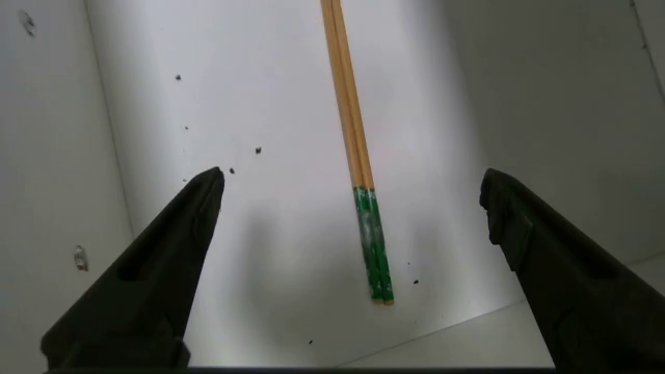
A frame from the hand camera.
How far does the drawer at pixel (x=208, y=92) lie from the point of view of this shot (centimeters)? Round it.

about 20 cm

Find the distance between the point at (x=546, y=291) and the camera. (Unit: centimeters) Round it.

about 9 cm

Pick the nearer of the point at (x=23, y=106) and the point at (x=554, y=83).

the point at (x=23, y=106)

